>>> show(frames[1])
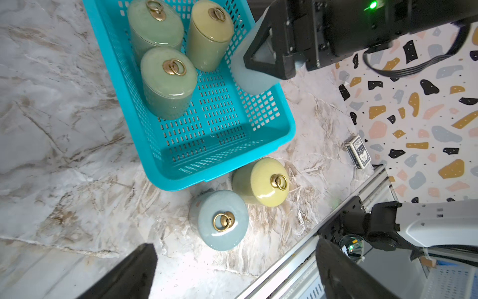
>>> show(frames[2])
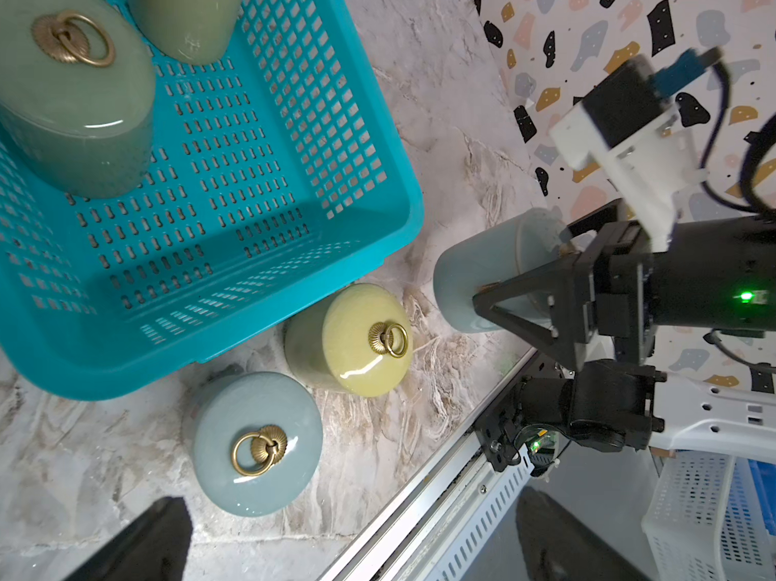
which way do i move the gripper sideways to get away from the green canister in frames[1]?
Right
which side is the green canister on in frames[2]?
Left
